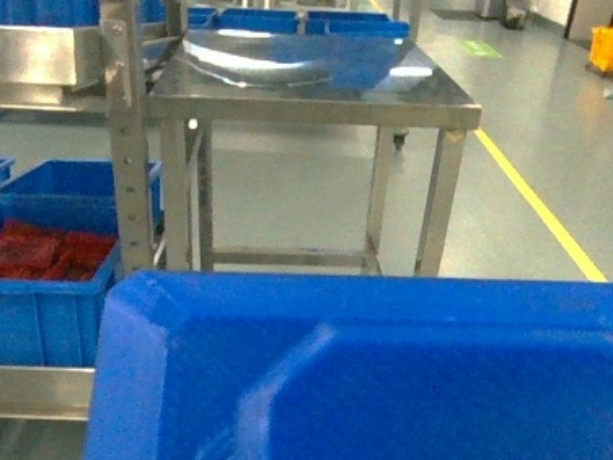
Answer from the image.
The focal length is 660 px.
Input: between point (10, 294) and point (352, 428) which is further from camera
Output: point (10, 294)
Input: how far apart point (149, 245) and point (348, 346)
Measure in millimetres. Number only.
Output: 1095
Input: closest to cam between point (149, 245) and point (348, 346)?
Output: point (348, 346)
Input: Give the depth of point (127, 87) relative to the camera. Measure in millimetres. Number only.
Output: 1004
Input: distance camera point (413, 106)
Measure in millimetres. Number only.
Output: 1113
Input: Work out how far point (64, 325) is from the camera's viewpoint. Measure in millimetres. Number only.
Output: 1082
